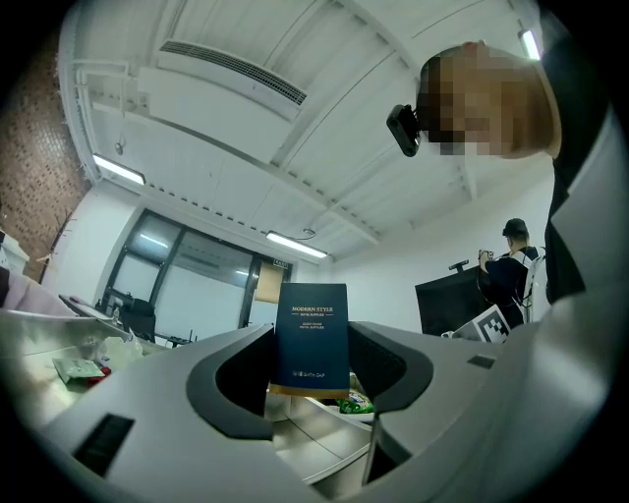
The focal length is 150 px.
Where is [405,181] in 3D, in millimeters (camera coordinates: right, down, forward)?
(1367, -1021, 1901)

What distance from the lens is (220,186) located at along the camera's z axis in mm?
2016

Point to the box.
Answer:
(313, 334)

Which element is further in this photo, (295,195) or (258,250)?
(258,250)

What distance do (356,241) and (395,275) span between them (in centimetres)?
113.4

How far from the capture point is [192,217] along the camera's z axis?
2305 mm

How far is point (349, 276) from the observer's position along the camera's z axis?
3424 millimetres

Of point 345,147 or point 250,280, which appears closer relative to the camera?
point 345,147

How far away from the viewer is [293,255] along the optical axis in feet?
11.738

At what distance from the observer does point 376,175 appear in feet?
6.165

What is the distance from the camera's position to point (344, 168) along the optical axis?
181.6 cm

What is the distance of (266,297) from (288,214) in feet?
6.026

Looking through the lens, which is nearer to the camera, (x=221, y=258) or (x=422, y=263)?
(x=422, y=263)

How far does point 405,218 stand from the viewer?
262.8cm

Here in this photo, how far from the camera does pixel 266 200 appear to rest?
2314 millimetres

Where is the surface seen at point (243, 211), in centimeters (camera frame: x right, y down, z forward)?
(-130.0, -69.9, 255.2)

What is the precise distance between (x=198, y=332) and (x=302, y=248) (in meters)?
2.447

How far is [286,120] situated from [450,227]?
2.994 meters
